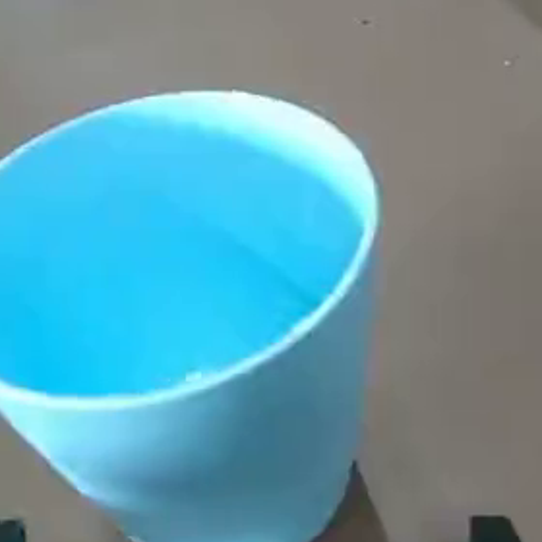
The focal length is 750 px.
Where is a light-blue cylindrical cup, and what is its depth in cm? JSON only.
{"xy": [150, 285], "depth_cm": 17.2}
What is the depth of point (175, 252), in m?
0.170
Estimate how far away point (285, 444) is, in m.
0.125
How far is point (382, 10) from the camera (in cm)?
34.3
